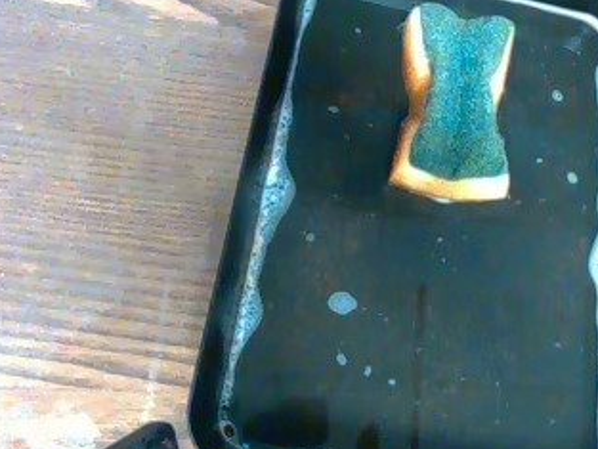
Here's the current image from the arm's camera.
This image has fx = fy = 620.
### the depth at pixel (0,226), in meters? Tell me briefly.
From the viewpoint of this photo, pixel (0,226) is 0.293 meters away.

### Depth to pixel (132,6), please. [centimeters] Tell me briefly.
Pixel (132,6) is at a depth of 32.8 centimeters.

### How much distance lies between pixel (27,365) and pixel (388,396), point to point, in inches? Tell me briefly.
Measured in 3D, the distance from pixel (27,365) to pixel (388,396) is 5.8 inches.

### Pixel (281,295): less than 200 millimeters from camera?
No.

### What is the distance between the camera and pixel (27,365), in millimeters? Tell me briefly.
Relative to the camera, pixel (27,365) sits at a depth of 276 millimeters.

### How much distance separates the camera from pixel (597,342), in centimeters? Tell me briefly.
In camera coordinates, pixel (597,342) has a depth of 27.5 centimeters.

